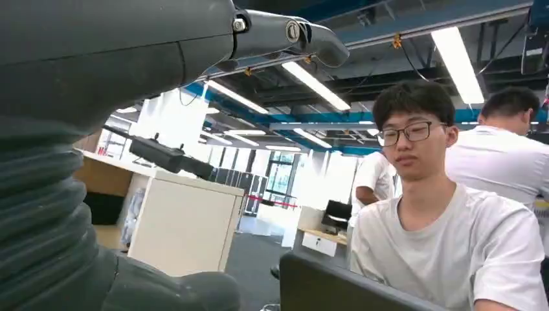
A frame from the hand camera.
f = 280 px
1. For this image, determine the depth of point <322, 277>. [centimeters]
about 10.0 cm
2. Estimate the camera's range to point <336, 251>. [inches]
about 97.1 in
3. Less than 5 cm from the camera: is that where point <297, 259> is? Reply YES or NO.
NO
